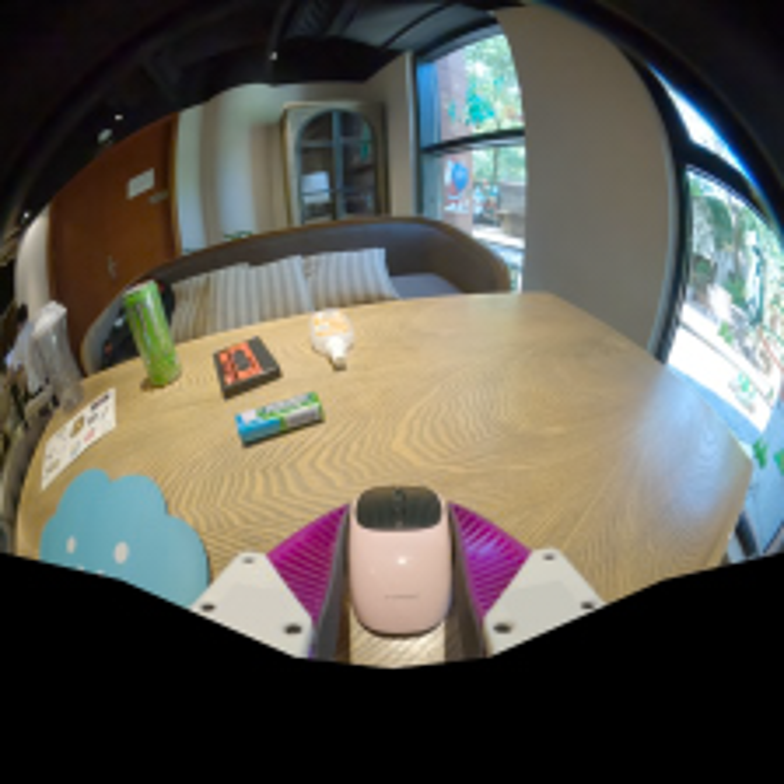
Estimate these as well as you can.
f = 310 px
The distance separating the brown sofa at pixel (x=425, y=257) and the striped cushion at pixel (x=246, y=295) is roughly 83 cm.
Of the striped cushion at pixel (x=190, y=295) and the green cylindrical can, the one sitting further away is the striped cushion.
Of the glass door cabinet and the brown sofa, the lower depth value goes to the brown sofa.
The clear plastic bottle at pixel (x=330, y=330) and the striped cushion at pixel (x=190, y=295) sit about 113 cm from each other.
